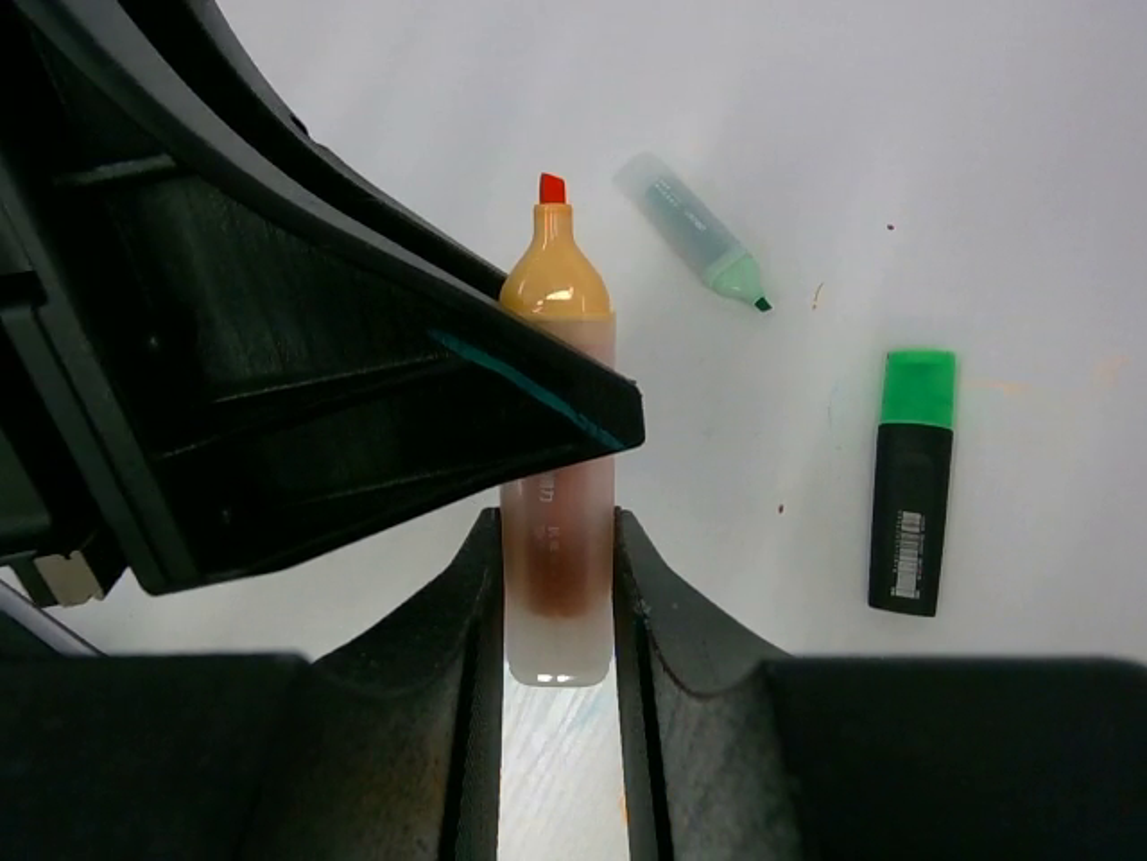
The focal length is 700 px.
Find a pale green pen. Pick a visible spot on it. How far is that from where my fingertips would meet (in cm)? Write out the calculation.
Where the fingertips would meet: pixel (561, 531), depth ≈ 14.9 cm
Pale green pen: pixel (683, 219), depth ≈ 32.9 cm
Forward = object depth - fingertip depth = 32.9 - 14.9 = 18.0 cm
Right of the fingertips ≈ 5.5 cm
Down from the fingertips ≈ -12.1 cm
Distance = sqrt(forward^2 + right^2 + down^2) = sqrt(18.0^2 + 5.5^2 + (-12.1)^2) = 22.4 cm
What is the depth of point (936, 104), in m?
0.32
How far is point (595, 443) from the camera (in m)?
0.13
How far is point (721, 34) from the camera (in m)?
0.36
